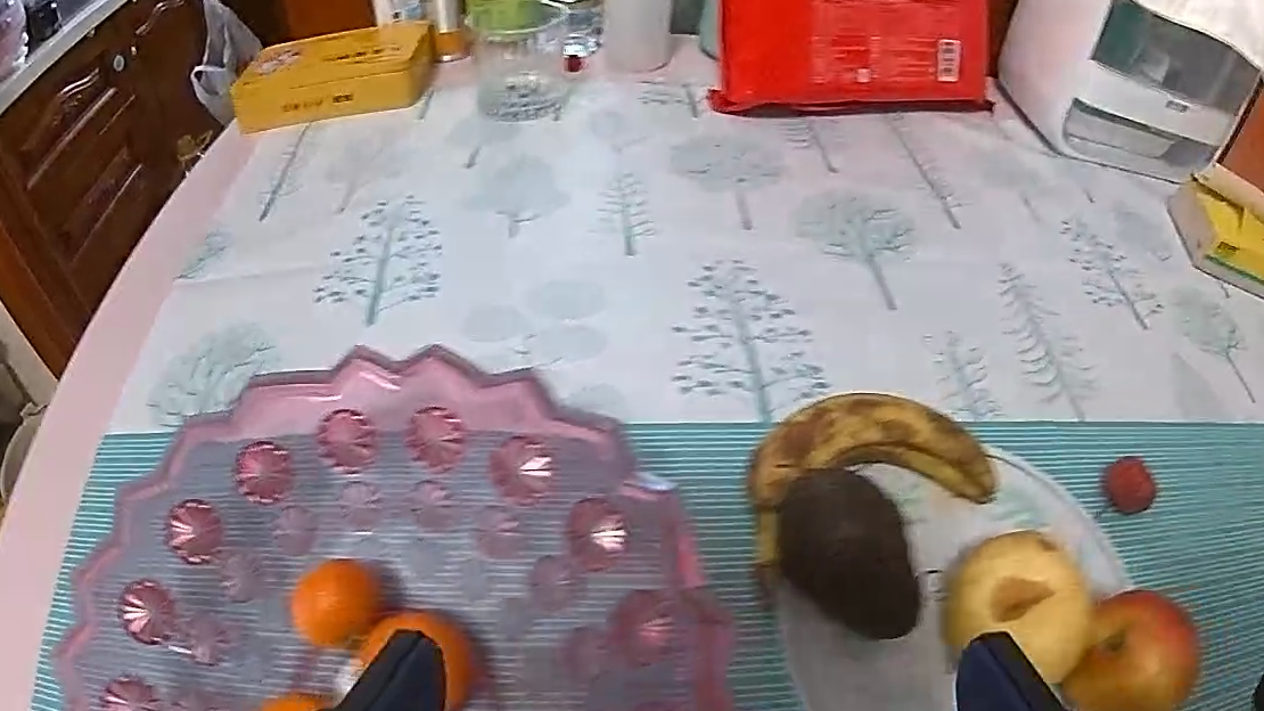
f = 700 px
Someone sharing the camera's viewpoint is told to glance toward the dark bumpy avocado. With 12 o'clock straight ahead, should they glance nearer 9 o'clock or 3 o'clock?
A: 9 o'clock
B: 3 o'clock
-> B
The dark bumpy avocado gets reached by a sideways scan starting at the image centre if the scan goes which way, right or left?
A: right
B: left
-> A
